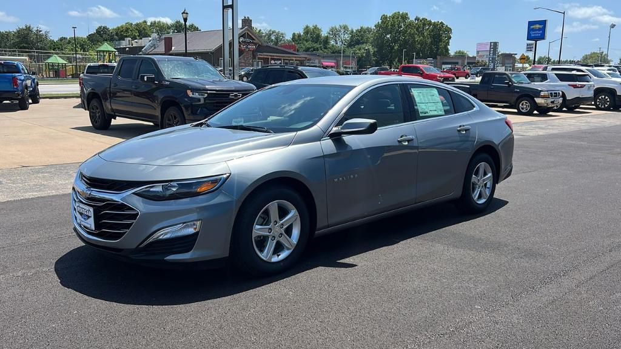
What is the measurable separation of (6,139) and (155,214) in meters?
10.0

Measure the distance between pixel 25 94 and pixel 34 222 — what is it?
51.9 feet

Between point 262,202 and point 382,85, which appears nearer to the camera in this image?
point 262,202

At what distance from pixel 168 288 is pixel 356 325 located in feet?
4.97

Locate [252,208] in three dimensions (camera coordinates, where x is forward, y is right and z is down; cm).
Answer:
(402, -43, 26)

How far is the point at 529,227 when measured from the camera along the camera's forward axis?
5879 mm

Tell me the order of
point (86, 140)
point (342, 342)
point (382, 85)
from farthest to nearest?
1. point (86, 140)
2. point (382, 85)
3. point (342, 342)

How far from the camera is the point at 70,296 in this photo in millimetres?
3895

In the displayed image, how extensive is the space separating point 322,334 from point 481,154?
3630 millimetres

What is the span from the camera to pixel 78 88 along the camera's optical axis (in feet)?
117

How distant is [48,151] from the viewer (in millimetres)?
10531

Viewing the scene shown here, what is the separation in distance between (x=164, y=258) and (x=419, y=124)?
2.95m

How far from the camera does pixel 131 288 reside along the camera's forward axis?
160 inches

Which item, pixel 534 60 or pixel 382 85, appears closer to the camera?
pixel 382 85

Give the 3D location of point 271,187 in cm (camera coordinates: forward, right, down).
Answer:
(417, -30, 10)

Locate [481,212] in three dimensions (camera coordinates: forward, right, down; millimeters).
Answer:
(6418, 2050, 461)

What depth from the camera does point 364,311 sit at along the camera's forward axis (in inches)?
146

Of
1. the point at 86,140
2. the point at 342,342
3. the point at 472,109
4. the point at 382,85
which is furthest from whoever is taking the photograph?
the point at 86,140

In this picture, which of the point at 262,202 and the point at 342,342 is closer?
the point at 342,342

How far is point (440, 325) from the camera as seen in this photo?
3520 mm

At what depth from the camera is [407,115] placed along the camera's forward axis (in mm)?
5426

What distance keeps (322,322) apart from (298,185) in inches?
48.4

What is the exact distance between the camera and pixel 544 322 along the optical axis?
357cm
